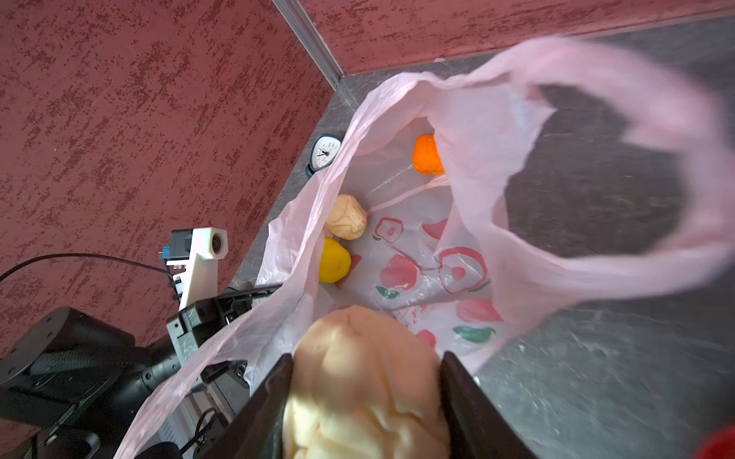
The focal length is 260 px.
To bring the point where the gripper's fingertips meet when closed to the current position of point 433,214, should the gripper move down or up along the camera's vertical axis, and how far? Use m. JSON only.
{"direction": "up", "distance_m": 0.062}

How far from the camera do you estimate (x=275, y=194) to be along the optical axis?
0.680 metres

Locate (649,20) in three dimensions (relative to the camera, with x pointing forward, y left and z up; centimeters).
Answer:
(34.2, -37.9, 25.1)

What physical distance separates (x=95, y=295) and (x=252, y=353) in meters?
0.417

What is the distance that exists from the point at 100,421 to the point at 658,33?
73.0 centimetres

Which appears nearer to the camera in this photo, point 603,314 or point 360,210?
point 603,314

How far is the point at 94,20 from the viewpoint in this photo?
0.390 metres

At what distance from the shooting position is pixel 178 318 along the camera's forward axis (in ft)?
0.730

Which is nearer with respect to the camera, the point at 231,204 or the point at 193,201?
the point at 193,201

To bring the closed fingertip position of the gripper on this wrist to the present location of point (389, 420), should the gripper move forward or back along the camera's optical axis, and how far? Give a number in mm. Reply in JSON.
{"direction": "back", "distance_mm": 24}

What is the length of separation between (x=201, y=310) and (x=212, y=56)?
498 mm

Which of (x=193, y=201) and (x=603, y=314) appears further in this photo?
(x=193, y=201)

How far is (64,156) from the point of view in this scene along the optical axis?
393mm

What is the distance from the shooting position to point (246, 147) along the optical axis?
0.596 meters

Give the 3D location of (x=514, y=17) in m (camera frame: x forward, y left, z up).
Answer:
(0.421, -0.246, 0.314)

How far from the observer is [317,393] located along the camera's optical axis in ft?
0.245

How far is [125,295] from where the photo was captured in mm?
482

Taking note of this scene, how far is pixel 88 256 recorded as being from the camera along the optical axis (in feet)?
1.422

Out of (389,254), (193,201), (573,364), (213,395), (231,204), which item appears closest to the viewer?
(573,364)

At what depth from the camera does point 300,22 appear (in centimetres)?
60.8

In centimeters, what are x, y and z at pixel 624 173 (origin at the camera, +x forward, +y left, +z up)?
(28.7, -29.0, 5.1)

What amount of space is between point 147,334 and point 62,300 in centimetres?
14.7

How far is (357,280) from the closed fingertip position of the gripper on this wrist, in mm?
317

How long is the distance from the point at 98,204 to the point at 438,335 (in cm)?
56.2

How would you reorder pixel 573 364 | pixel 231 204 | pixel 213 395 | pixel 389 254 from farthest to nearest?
pixel 231 204
pixel 213 395
pixel 389 254
pixel 573 364

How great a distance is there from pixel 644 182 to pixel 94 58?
749mm

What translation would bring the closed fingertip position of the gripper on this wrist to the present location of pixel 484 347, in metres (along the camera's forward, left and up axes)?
(0.109, -0.097, -0.042)
